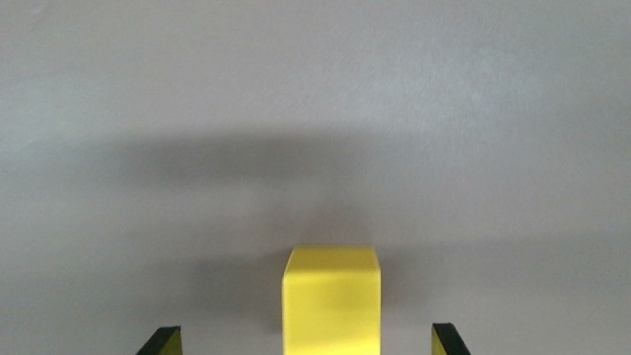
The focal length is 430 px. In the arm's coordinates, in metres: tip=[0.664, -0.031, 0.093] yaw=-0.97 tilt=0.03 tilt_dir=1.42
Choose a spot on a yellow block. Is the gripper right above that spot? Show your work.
Yellow block: pixel (330, 288)
Going straight down, the gripper lands at: (313, 294)
Gap right in the image ≈ 0.008 m
Gap up in the image ≈ 0.003 m
Image right, in the arm's axes = (cos(yaw), sin(yaw)) = (cos(-0.97), sin(-0.97)) = (0.565, -0.825)
Image up, in the arm's axes = (-sin(yaw), cos(yaw)) = (0.825, 0.565)
Move = gap right × image right + gap up × image up = 0.008 × (0.565, -0.825) + 0.003 × (0.825, 0.565) = (0.007, -0.005) m
New position = tip + move = (0.664, -0.031) + (0.007, -0.005) = (0.671, -0.036) m
Distance to move = √(0.007² + (-0.005)²) = 0.009 m
Lined up (within 0.02 m)? 0.009 < 0.02, so yes
